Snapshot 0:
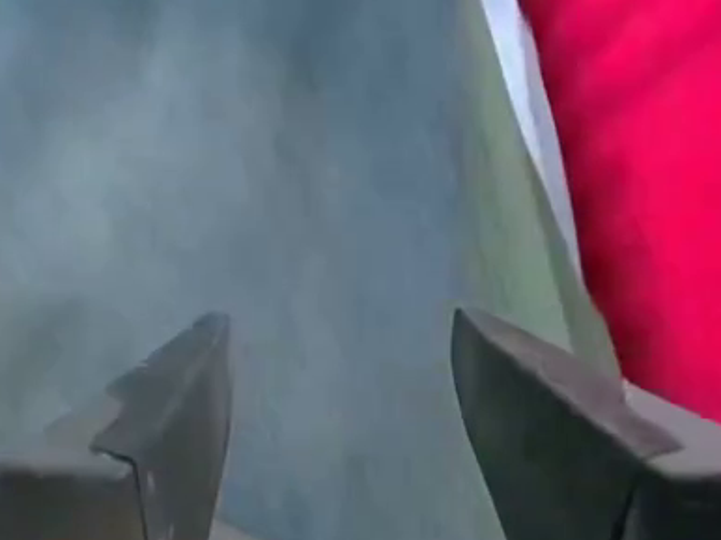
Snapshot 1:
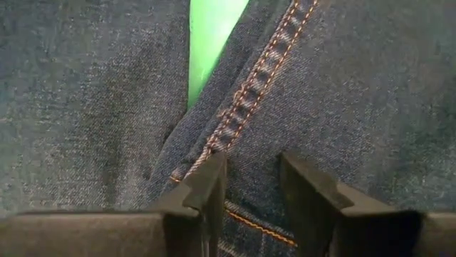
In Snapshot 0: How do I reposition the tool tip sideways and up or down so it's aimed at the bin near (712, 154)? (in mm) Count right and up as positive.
[149, 9]
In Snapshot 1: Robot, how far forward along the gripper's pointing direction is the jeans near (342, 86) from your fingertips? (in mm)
32
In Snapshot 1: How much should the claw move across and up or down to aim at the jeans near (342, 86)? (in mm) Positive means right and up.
[52, 33]
